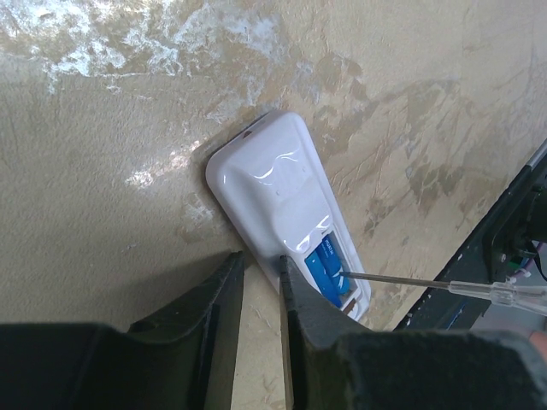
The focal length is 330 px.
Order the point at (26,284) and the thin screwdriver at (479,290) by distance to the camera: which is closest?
the point at (26,284)
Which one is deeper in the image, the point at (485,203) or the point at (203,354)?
the point at (485,203)
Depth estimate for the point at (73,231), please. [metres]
0.108 m
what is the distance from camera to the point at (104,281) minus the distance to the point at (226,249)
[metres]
-0.030 m
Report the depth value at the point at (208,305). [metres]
0.089 m
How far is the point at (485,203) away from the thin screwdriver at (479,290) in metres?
0.248 m
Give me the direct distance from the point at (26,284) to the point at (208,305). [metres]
0.062 m
